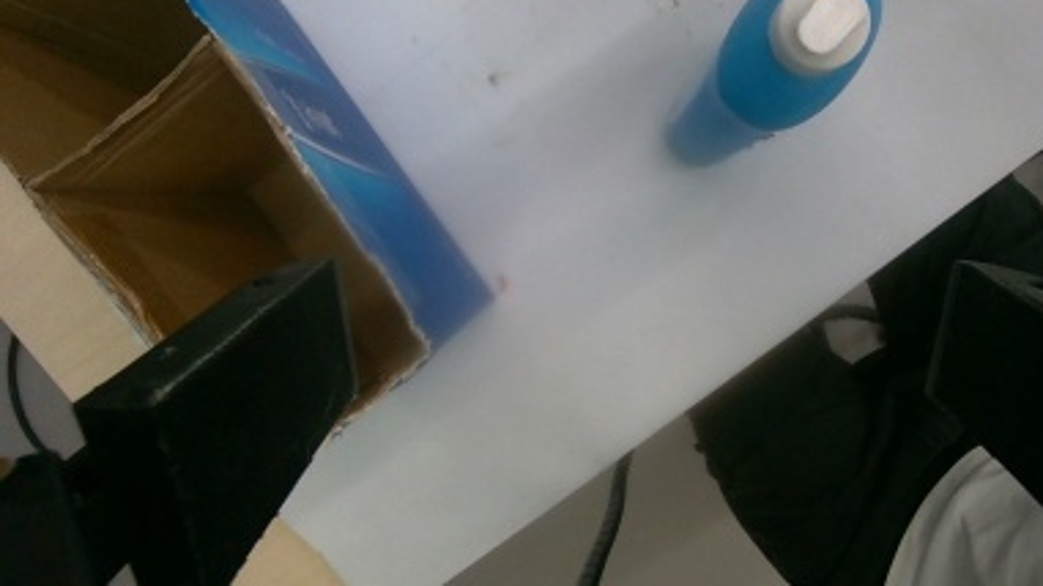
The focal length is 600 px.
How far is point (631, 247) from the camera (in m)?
0.402
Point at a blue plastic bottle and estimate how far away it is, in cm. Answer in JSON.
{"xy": [800, 39], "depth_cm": 20.2}
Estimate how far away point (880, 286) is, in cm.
58.1
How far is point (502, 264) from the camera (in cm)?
40.2
